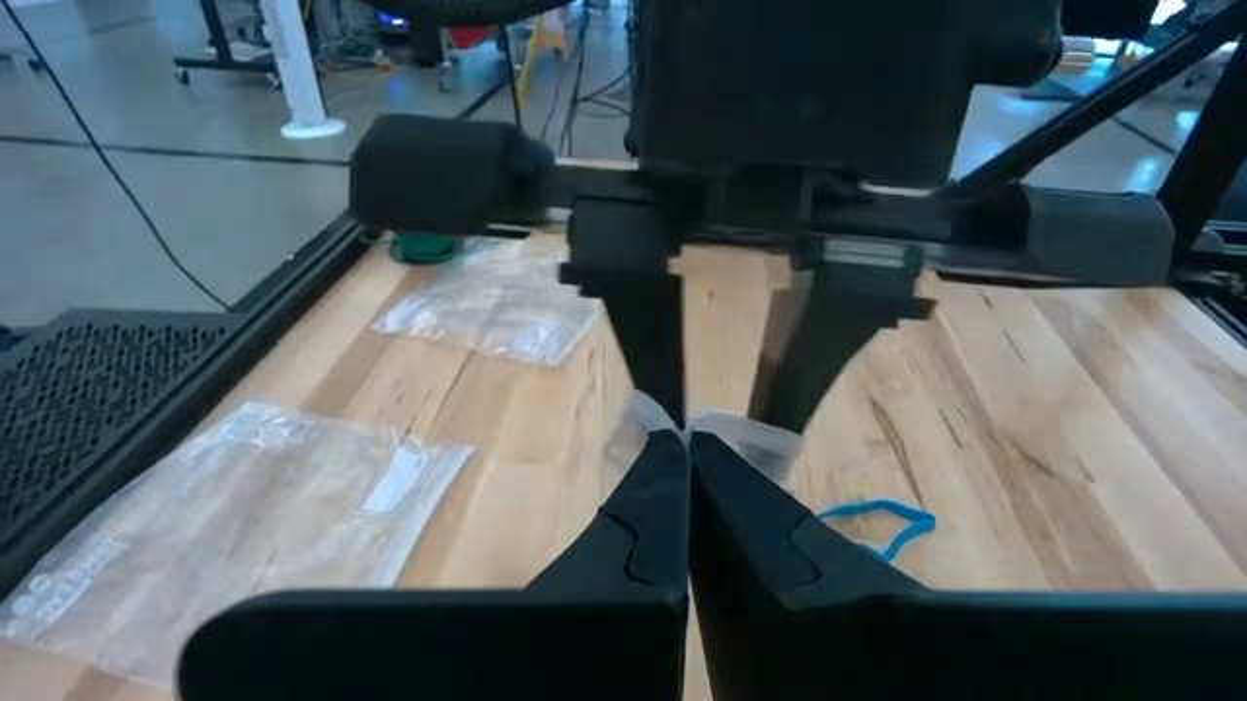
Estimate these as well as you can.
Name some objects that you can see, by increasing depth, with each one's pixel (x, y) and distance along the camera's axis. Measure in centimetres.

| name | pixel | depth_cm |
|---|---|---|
| blue rubber band | [920, 522] | 33.6 |
| clear plastic bag | [265, 499] | 33.8 |
| clear plastic bag | [501, 298] | 50.8 |
| green round object | [408, 248] | 54.7 |

